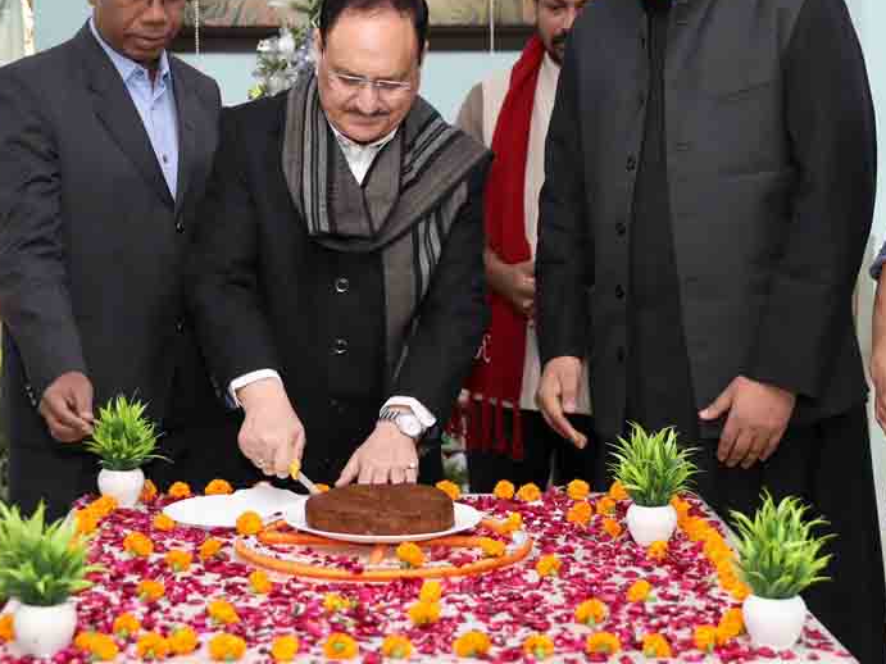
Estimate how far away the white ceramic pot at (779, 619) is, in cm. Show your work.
Edge pixels: (742, 614), (809, 614)
Physical span ≈ 7.1 cm
Apparent span = 809 − 742 = 67 px
Focal length ≈ 1580 px
Depth = focal length × physical span / apparent span = 1580 × 7.1 / 67 = 167.4 cm
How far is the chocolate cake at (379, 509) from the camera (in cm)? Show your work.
Edge pixels: (305, 512), (453, 508)
Physical span ≈ 19.0 cm
Apparent span = √((453 − 305)² + (512 − 508)²) = 148 px
Depth = focal length × physical span / apparent span = 1580 × 19.0 / 148 = 202.8 cm
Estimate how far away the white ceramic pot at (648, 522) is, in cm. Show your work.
Edge pixels: (625, 524), (677, 524)
Physical span ≈ 6.8 cm
Apparent span = 677 − 625 = 52 px
Depth = focal length × physical span / apparent span = 1580 × 6.8 / 52 = 206.6 cm
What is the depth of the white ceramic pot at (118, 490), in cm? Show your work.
Edge pixels: (96, 483), (145, 483)
Physical span ≈ 6.8 cm
Apparent span = 145 − 96 = 49 px
Depth = focal length × physical span / apparent span = 1580 × 6.8 / 49 = 219.3 cm
